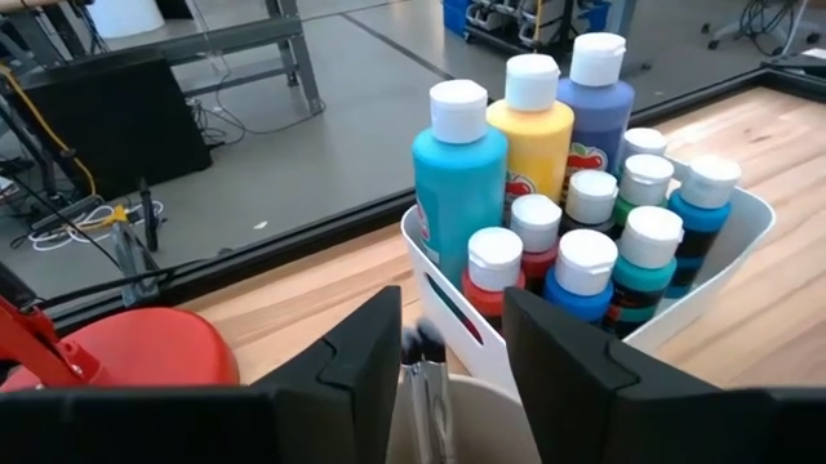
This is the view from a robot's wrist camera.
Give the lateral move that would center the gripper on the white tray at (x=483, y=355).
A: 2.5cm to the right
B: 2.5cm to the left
A
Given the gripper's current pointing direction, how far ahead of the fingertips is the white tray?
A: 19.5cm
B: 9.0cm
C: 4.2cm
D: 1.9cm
B
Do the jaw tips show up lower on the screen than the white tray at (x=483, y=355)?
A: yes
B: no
B
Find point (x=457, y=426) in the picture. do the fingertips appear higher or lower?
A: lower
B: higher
B
